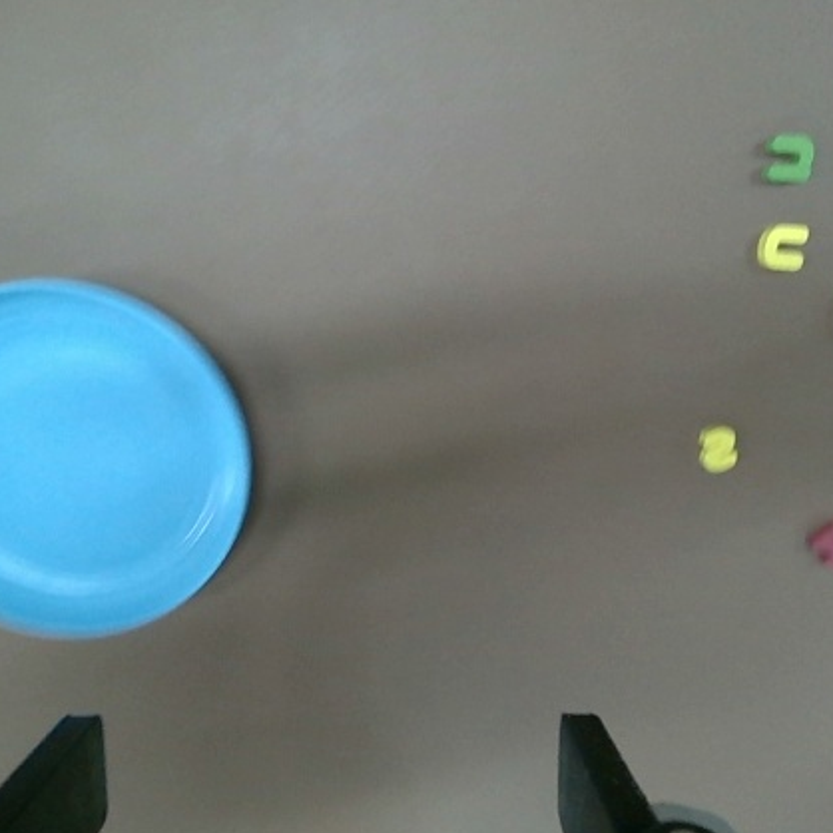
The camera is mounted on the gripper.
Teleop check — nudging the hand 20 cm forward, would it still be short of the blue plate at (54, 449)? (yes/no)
Yes.
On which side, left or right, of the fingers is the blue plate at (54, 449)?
Left.
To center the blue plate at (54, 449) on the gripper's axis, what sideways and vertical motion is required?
17.0 cm to the left and 3.4 cm up.
